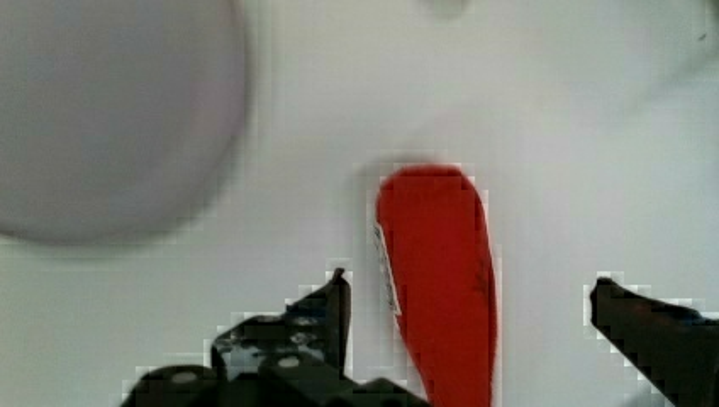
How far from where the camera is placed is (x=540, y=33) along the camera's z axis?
31.7 centimetres

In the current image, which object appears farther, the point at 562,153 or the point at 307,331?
the point at 562,153

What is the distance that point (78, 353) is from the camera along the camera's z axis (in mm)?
311

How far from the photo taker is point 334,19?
1.032 ft

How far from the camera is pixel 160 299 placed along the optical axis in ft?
1.031

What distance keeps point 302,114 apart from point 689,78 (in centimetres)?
23.7

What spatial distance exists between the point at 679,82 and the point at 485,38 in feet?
0.400

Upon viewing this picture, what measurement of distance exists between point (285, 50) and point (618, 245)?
0.234 meters

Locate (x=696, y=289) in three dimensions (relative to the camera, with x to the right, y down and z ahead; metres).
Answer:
(0.200, 0.056, 0.318)

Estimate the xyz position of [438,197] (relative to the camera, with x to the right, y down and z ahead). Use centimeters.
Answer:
(4.0, 0.0, 29.8)

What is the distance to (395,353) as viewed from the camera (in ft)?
1.018

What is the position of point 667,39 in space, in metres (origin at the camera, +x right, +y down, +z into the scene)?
(0.183, -0.096, 0.318)

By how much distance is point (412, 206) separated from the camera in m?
0.298

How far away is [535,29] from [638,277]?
0.163 metres

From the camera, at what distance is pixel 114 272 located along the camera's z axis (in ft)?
1.025

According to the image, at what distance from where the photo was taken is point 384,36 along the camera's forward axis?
31.3 cm

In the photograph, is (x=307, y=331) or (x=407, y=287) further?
(x=407, y=287)

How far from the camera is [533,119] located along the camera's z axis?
0.318 metres

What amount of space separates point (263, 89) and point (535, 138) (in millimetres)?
167

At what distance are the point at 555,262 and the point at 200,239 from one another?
21.6 centimetres
